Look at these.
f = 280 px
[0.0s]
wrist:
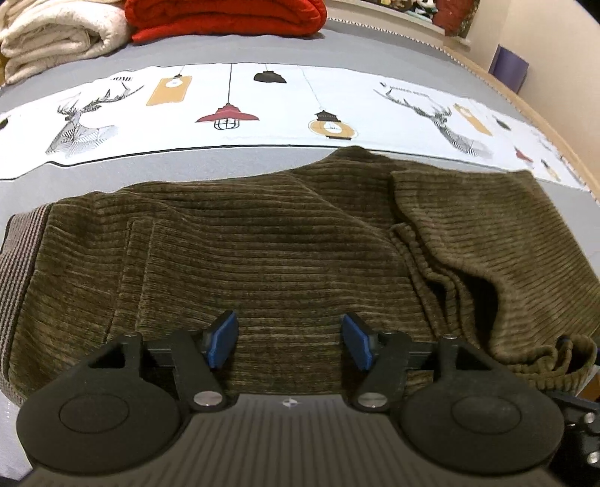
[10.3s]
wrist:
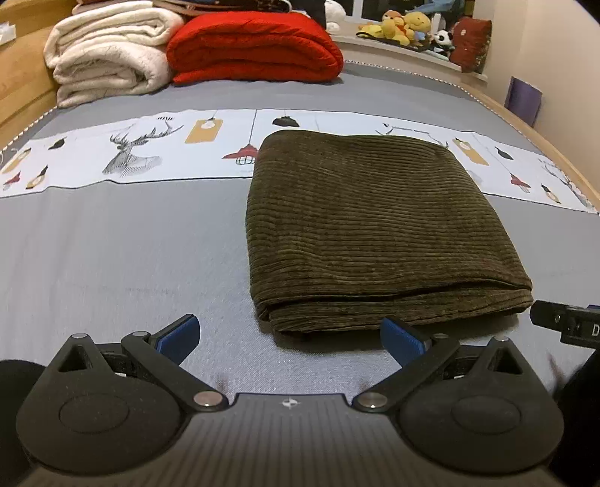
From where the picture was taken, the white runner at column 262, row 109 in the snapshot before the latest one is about 349 millimetres away.
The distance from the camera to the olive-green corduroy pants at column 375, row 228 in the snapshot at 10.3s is 257 millimetres.
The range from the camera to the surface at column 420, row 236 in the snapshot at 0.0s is 212 millimetres.
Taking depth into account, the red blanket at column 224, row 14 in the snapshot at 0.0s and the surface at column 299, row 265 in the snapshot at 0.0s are 802 millimetres apart.
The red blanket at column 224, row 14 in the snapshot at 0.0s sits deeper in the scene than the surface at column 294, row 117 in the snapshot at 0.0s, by 222 millimetres.
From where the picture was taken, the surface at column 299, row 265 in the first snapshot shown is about 195 millimetres away.
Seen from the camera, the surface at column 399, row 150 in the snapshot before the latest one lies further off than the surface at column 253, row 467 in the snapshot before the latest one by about 296 millimetres.
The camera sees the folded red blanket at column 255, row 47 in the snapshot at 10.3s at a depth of 716 millimetres.
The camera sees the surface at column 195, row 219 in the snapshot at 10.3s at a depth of 341 millimetres.
